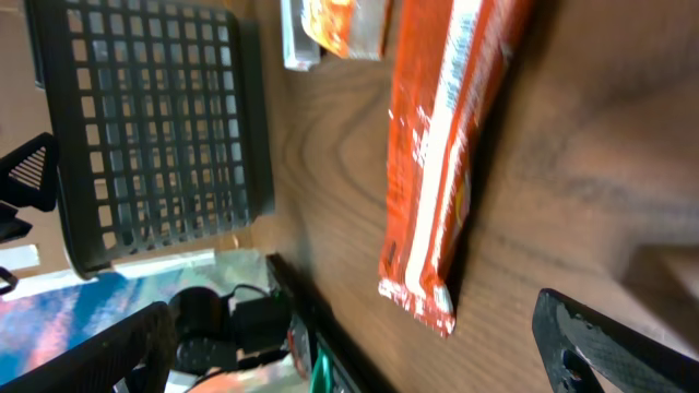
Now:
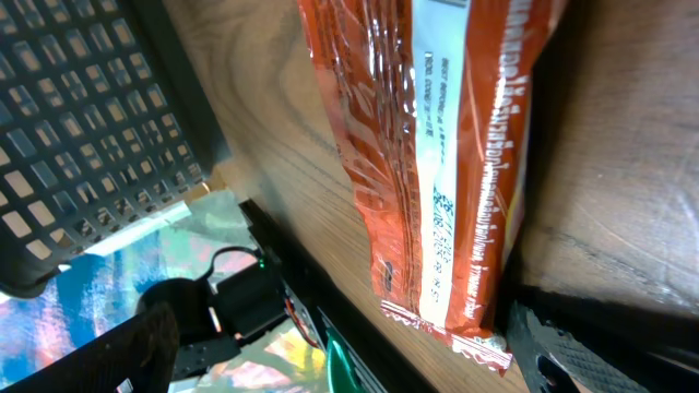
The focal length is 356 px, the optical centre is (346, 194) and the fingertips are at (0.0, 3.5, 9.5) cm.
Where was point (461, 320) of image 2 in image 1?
[429, 269]
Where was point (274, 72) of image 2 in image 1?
[337, 142]
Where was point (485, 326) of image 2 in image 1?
[440, 277]
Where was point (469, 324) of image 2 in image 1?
[432, 274]
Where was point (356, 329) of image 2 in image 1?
[345, 351]
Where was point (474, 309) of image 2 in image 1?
[437, 258]
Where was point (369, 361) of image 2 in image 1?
[350, 371]
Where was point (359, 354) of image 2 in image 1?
[344, 365]
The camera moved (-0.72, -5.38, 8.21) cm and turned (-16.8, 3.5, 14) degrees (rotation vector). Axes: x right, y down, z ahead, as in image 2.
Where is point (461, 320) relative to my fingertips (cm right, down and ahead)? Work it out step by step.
Match in image 1: (429, 269)
Lens distortion: small
With the camera's turn undone = (429, 269) rotated by (16.8, -3.5, -14) degrees = (408, 145)
Disparity in y = 145 − 320 = -175 px
Pixels from centre = 145 − 194 = -49 px
Depth = (focal length × move down − pixels from centre × move ahead) ÷ disparity = (356 × (-5.38) − (-49) × 8.21) ÷ (-175) = (-1915.28 − (-402.29)) ÷ (-175) = -1512.99 ÷ (-175) = 8.6 cm
Right of the camera = (x − centre x) × depth ÷ focal length = (461 − 346) × 8.6 ÷ 356 = 2.8 cm
Down from the camera = (y − centre y) × depth ÷ focal length = (320 − 194) × 8.6 ÷ 356 = 3.0 cm
From the fingertips = (right, down, depth) − fingertips = (2.8, 3.0, 8.6) − (0.0, 3.5, 9.5) = (2.8, -0.5, -0.9) cm
Is that point where the fingertips would close? maybe
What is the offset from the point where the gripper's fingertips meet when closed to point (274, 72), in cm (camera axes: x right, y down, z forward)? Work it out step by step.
Match in image 1: (337, 142)
Lens distortion: small
With the camera's turn undone = (337, 142) rotated by (16.8, -3.5, -14) degrees = (286, 35)
Disparity in y = 35 − 72 = -37 px
Pixels from centre = 35 − 194 = -159 px
Depth = (focal length × move down − pixels from centre × move ahead) ÷ disparity = (356 × (-5.38) − (-159) × 8.21) ÷ (-37) = (-1915.28 − (-1305.39)) ÷ (-37) = -609.89 ÷ (-37) = 16.5 cm
Right of the camera = (x − centre x) × depth ÷ focal length = (274 − 346) × 16.5 ÷ 356 = -3.3 cm
Down from the camera = (y − centre y) × depth ÷ focal length = (72 − 194) × 16.5 ÷ 356 = -5.7 cm
From the fingertips = (right, down, depth) − fingertips = (-3.3, -5.7, 16.5) − (0.0, 3.5, 9.5) = (-3.3, -9.2, 7.0) cm
Is that point where the fingertips would close? no
